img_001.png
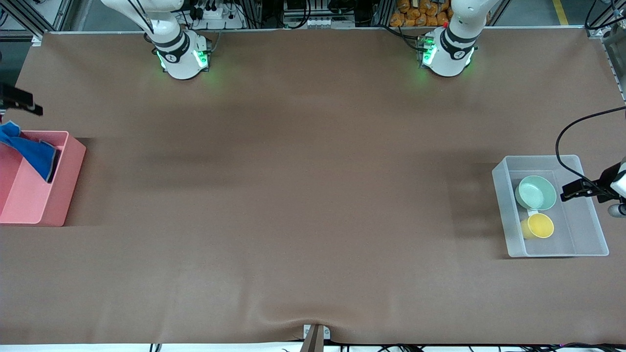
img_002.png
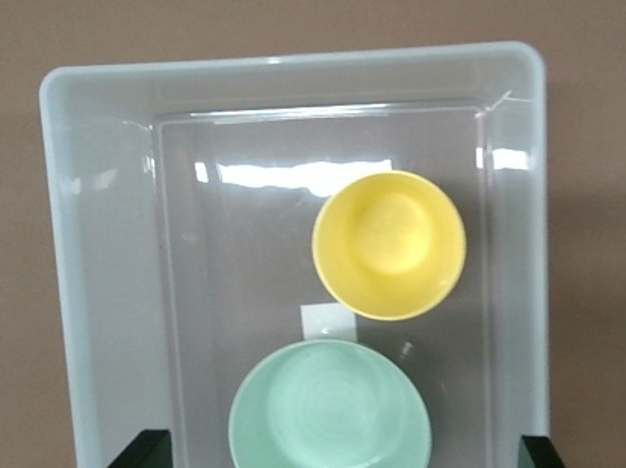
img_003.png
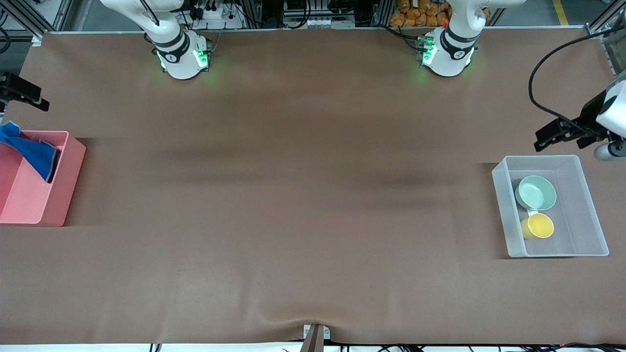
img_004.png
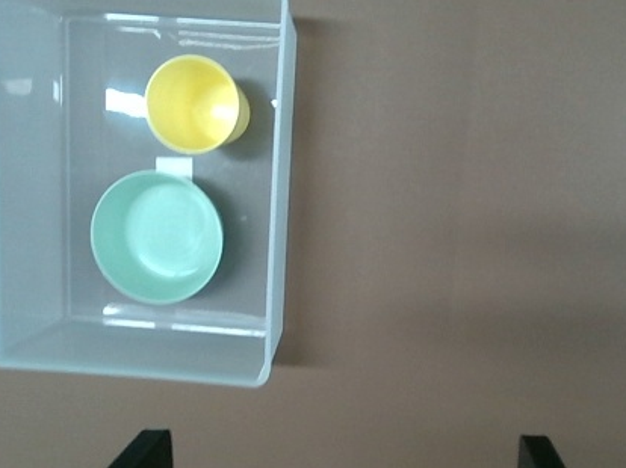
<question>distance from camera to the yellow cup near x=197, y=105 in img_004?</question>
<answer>566 mm</answer>
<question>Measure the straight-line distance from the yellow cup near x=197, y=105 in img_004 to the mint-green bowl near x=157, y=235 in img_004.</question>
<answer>133 mm</answer>
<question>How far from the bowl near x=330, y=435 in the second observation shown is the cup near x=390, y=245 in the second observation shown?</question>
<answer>136 mm</answer>
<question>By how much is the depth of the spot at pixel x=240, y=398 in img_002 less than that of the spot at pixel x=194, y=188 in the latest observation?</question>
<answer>191 mm</answer>
